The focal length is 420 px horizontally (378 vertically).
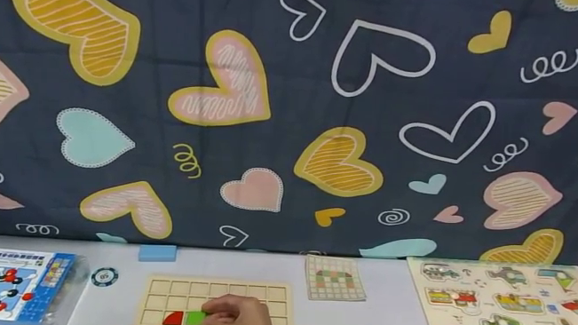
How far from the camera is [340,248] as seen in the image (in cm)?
69.1

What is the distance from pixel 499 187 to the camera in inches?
24.18

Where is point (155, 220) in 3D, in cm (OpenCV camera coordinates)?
(-20.6, 9.9, 62.8)

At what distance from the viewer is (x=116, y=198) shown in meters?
0.597

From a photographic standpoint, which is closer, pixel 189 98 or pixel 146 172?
pixel 189 98

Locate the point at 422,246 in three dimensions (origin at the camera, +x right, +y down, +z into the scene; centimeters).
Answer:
(22.1, 15.5, 70.5)

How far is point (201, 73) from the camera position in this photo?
498mm

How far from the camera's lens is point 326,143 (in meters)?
0.554

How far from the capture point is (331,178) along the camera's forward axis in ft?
1.949

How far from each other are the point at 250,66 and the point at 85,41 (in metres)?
0.184

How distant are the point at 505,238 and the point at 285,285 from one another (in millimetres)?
364

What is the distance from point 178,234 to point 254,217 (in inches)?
5.07

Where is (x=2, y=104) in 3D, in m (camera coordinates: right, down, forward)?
(-0.339, -0.077, 0.485)

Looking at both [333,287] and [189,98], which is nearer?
[189,98]

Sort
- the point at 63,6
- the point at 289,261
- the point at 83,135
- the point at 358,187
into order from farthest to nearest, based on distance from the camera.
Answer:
1. the point at 289,261
2. the point at 358,187
3. the point at 83,135
4. the point at 63,6

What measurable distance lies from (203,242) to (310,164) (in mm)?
236

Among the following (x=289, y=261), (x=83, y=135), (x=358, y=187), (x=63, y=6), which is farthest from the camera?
(x=289, y=261)

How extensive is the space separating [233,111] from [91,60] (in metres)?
0.173

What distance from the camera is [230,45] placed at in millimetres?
480

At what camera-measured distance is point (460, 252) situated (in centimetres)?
71.4

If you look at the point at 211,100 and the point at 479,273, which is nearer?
the point at 211,100

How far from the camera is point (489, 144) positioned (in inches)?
22.13

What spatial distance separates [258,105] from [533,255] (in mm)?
548
